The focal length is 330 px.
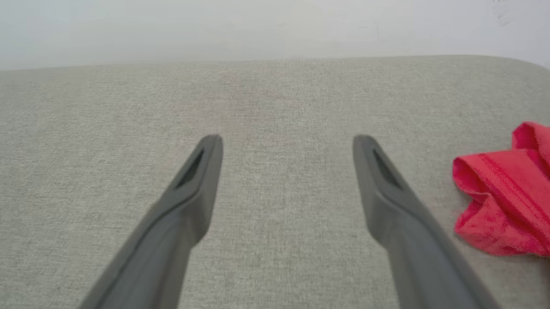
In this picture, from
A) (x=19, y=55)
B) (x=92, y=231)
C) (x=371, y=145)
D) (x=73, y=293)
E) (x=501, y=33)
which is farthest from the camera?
(x=19, y=55)

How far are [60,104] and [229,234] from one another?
10.66 inches

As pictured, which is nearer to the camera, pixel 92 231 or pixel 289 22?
pixel 92 231

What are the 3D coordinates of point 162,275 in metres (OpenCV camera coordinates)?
(-0.022, 0.024, 0.068)

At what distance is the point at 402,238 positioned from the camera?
0.075 m

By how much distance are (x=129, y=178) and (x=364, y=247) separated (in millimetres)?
183

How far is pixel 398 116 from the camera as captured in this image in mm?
303

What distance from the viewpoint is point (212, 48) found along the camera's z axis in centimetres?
59.9

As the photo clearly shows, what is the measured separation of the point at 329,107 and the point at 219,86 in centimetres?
12.8

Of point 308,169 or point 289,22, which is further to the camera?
point 289,22

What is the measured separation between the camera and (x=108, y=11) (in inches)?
22.24

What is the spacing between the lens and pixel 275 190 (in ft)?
0.805

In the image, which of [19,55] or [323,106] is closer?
[323,106]

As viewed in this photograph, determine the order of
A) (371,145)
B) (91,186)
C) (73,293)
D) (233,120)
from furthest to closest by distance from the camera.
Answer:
(233,120)
(91,186)
(73,293)
(371,145)

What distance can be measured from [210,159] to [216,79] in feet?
1.013

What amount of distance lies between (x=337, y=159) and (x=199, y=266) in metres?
0.129

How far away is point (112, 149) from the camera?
292 mm

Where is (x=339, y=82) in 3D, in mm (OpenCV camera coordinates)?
(71, -80, 357)

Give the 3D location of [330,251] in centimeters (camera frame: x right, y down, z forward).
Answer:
(3.5, 6.0, 21.0)

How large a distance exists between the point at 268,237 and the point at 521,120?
10.23 inches

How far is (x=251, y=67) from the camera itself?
1.342 feet

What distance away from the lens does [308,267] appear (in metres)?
0.204

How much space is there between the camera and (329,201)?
0.236 metres
